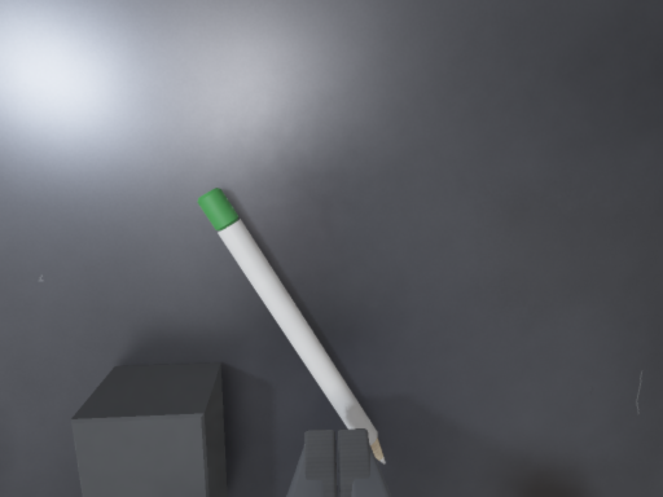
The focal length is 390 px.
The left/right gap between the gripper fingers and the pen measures 1.7 centimeters left.
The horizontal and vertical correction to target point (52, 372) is 10.0 centimeters left and 0.4 centimeters up.
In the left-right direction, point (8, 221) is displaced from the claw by 10.5 centimeters left.
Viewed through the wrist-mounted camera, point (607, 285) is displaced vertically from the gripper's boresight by 2.2 centimeters up.
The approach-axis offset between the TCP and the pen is 2.9 centimeters.
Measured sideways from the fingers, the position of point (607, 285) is 10.7 centimeters right.
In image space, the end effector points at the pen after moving up.
